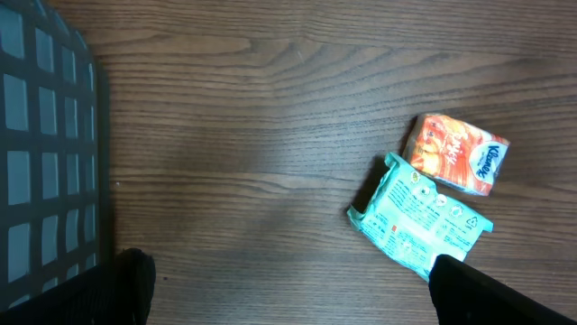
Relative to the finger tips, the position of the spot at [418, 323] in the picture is lower.
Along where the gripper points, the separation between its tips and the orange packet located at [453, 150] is 159 mm.
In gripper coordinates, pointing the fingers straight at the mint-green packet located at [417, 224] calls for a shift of 111 mm to the right and 84 mm down.
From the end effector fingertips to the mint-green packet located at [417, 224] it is 191 mm.
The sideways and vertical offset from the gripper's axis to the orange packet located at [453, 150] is 141 mm to the right and 27 mm down.
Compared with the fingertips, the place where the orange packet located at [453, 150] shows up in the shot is higher.
